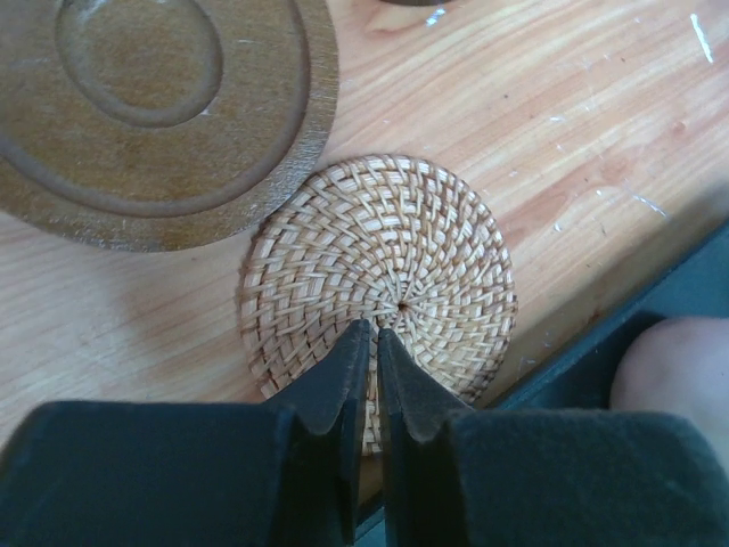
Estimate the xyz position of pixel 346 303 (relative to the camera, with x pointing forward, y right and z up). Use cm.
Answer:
(15.1, -0.8, -0.9)

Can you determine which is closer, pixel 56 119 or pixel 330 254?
pixel 56 119

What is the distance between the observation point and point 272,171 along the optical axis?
0.134m

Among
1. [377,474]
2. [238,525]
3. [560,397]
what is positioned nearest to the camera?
[238,525]

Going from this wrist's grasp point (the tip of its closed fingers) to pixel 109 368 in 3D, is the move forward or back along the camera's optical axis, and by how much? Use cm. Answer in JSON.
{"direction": "back", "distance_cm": 2.1}

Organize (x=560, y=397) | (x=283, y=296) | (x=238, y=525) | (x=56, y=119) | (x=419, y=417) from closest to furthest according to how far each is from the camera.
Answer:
(x=238, y=525) < (x=419, y=417) < (x=56, y=119) < (x=283, y=296) < (x=560, y=397)

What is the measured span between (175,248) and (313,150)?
0.050 m

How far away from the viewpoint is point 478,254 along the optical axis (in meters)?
0.169

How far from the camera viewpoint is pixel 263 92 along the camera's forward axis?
0.427ft

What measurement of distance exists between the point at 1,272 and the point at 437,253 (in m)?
0.131

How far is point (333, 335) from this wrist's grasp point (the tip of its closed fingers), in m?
0.012

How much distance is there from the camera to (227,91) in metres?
0.126

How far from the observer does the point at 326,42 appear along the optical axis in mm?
137

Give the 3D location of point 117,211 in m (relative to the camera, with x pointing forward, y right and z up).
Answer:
(0.118, -0.068, 0.018)

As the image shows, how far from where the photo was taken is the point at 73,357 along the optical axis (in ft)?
0.409

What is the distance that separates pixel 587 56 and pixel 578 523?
0.700 feet

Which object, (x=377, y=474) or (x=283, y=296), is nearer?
(x=283, y=296)

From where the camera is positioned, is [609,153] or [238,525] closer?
[238,525]

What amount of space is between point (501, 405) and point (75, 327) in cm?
13.9

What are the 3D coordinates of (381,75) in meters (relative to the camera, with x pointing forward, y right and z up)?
(0.155, 0.003, 0.071)

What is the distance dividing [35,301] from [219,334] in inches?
1.95

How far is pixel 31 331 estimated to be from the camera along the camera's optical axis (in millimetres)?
120

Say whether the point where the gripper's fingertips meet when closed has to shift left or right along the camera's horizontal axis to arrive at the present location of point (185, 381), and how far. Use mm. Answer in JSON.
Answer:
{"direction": "left", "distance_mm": 57}

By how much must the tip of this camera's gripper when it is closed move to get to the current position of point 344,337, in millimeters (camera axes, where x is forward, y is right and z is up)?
(-23, -7, 1)

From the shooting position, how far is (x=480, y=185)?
17.5 cm

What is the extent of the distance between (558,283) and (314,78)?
0.132 m

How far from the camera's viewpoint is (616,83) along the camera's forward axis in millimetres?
200
